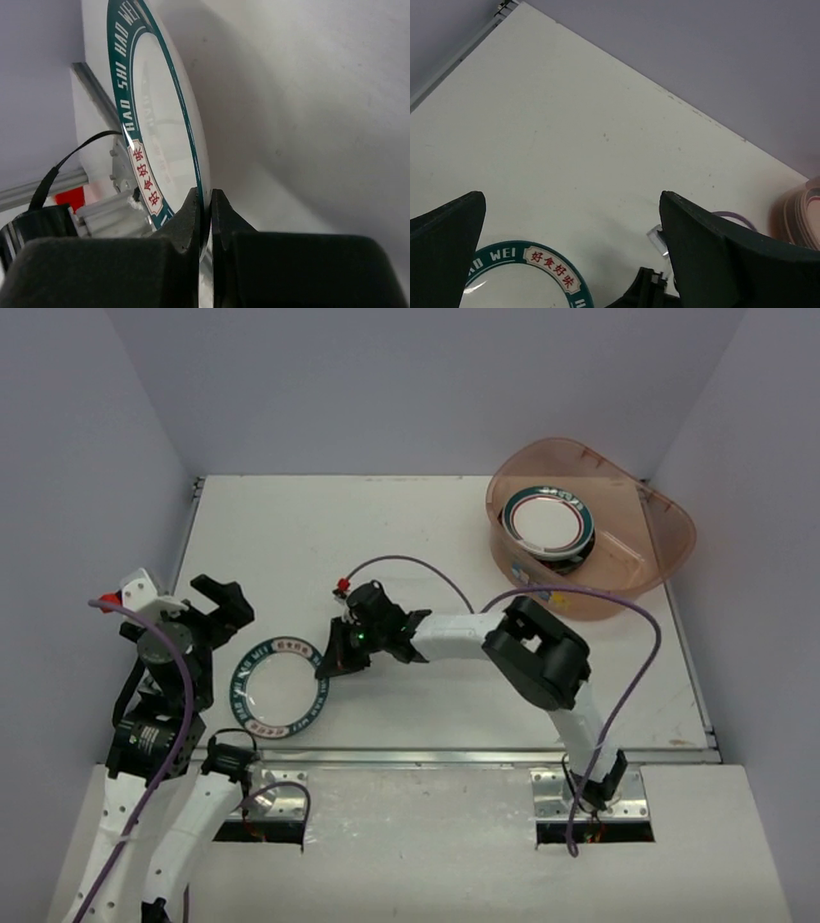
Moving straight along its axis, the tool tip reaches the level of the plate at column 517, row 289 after 35 mm.
